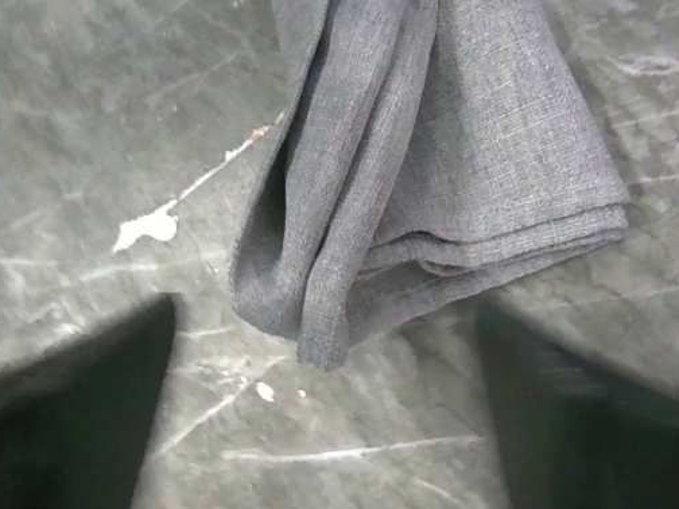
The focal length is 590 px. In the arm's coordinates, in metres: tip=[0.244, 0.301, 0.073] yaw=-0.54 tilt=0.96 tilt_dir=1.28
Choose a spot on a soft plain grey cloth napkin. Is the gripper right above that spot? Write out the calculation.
Soft plain grey cloth napkin: at (439, 182)
Where the gripper would land: (346, 303)
Offset right in the picture ≈ 0.021 m
Offset up in the picture ≈ 0.037 m
Picture right, in the arm's axes = (cos(yaw), sin(yaw)) = (cos(-0.54), sin(-0.54)) = (0.858, -0.514)
Picture up, in the arm's axes = (-sin(yaw), cos(yaw)) = (0.514, 0.858)
Move = offset right × picture right + offset up × picture up = 0.021 × (0.858, -0.514) + 0.037 × (0.514, 0.858) = (0.037, 0.021) m
Target = tip + move = (0.244, 0.301) + (0.037, 0.021) = (0.281, 0.322) m
Distance to move = √(0.037² + 0.021²) = 0.043 m
Lined up (within 0.02 m)? 0.043 ≥ 0.02, so no
